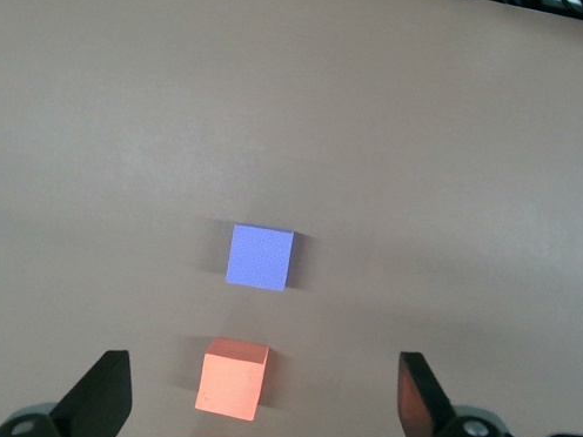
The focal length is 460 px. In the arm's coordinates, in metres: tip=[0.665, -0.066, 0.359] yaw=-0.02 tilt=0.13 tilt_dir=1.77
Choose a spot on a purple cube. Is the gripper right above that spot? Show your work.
Purple cube: at (261, 250)
Spot straight below the gripper: (294, 271)
Offset right in the picture ≈ -0.031 m
Offset up in the picture ≈ 0.028 m
Picture right, in the arm's axes = (cos(yaw), sin(yaw)) = (cos(-0.02), sin(-0.02)) = (1.000, -0.020)
Picture up, in the arm's axes = (-sin(yaw), cos(yaw)) = (0.020, 1.000)
Move = offset right * picture right + offset up * picture up = -0.031 * (1.000, -0.020) + 0.028 * (0.020, 1.000) = (-0.030, 0.029) m
New position = tip + move = (0.665, -0.066) + (-0.030, 0.029) = (0.635, -0.037) m
Distance to move = sqrt((-0.030)^2 + 0.029^2) = 0.042 m
Lined up (within 0.02 m)? 0.042 >= 0.02, so no
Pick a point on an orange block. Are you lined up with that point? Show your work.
Orange block: at (233, 362)
Spot straight below the gripper: (294, 271)
Offset right in the picture ≈ -0.062 m
Offset up in the picture ≈ -0.086 m
Picture right, in the arm's axes = (cos(yaw), sin(yaw)) = (cos(-0.02), sin(-0.02)) = (1.000, -0.020)
Picture up, in the arm's axes = (-sin(yaw), cos(yaw)) = (0.020, 1.000)
Move = offset right * picture right + offset up * picture up = -0.062 * (1.000, -0.020) + (-0.086) * (0.020, 1.000) = (-0.064, -0.085) m
New position = tip + move = (0.665, -0.066) + (-0.064, -0.085) = (0.601, -0.151) m
Distance to move = sqrt((-0.064)^2 + (-0.085)^2) = 0.106 m
Lined up (within 0.02 m)? 0.106 >= 0.02, so no
